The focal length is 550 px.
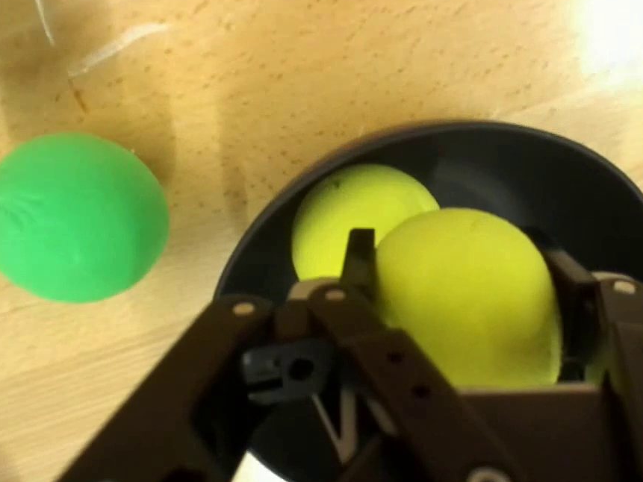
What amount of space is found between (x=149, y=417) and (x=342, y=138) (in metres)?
0.169

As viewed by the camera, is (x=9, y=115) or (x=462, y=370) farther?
(x=9, y=115)

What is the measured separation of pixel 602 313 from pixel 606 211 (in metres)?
0.113

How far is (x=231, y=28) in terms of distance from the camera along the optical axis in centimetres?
21.8

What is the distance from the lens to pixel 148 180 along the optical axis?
218 mm

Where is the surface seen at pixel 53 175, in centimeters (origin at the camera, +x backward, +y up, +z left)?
(-19.5, 2.2, 9.1)

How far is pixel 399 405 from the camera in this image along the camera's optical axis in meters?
0.079

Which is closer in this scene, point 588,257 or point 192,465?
point 192,465

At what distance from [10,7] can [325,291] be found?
0.177m

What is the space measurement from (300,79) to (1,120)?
0.119 metres

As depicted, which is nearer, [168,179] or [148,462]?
[148,462]

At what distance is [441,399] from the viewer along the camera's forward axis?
0.080 metres

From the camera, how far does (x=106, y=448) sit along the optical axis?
8.1 centimetres

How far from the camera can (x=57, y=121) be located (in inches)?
9.08

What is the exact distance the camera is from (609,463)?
0.245 feet

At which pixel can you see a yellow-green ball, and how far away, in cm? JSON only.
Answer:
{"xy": [475, 307], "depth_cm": 13.1}

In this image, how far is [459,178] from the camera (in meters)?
0.241

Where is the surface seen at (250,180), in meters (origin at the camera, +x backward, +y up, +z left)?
(-0.241, 0.026, 0.030)
